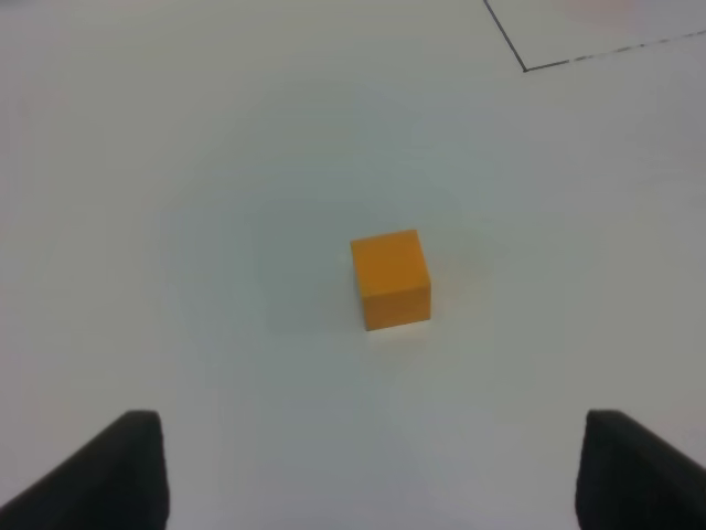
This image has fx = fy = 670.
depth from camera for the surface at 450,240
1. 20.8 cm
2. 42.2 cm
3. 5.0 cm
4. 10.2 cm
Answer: 2
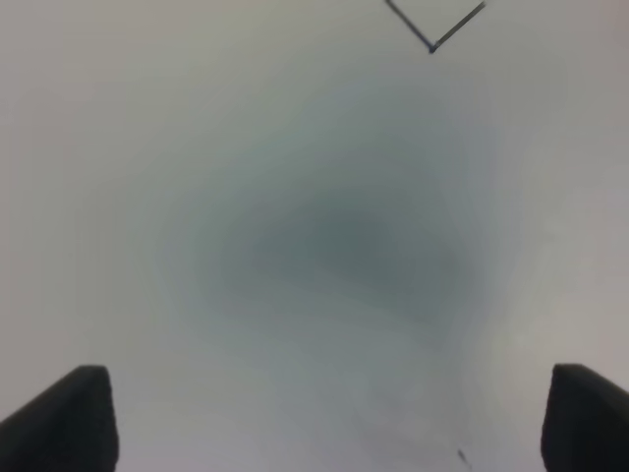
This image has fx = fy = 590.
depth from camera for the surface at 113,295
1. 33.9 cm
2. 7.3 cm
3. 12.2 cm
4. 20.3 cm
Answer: 1
